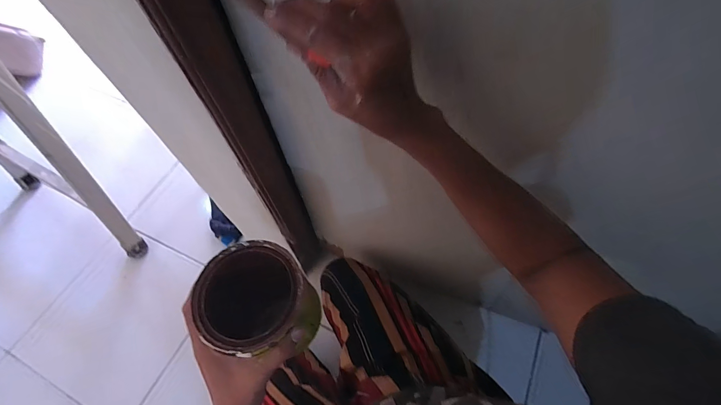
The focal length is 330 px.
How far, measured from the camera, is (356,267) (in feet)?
2.358

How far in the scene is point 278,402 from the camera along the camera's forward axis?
23.28 inches

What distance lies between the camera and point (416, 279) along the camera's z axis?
34.74 inches

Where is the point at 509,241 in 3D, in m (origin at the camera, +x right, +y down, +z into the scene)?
(0.148, 0.039, 0.331)

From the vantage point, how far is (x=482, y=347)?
0.813 metres

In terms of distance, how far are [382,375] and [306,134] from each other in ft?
1.316

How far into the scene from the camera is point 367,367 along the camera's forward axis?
0.581 m

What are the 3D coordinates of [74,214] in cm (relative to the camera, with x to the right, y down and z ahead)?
(-91.1, 3.9, 106.6)

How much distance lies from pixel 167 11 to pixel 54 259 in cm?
111.5

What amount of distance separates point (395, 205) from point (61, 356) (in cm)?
94.5

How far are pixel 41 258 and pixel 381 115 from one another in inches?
49.78

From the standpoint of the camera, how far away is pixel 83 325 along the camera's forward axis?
0.870m

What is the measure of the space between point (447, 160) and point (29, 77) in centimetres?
179.3

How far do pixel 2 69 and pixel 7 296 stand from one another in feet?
2.423

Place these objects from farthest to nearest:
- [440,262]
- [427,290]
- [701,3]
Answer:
[427,290] > [440,262] > [701,3]

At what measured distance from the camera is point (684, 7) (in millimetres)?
222

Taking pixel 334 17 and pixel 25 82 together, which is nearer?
pixel 334 17

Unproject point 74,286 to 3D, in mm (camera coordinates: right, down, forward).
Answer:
(-792, 233, 924)

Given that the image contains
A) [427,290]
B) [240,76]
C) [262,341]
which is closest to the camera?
[262,341]

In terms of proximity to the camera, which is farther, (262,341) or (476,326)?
(476,326)

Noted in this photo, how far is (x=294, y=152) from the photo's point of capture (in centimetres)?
54.1

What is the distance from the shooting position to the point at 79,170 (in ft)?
2.457

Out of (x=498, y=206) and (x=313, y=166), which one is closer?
(x=498, y=206)
